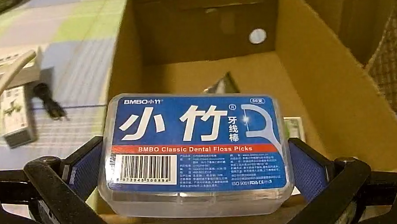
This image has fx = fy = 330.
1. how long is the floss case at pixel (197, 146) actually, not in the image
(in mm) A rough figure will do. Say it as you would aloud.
seventy-six millimetres
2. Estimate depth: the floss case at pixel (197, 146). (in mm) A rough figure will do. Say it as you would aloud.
one hundred twenty-eight millimetres
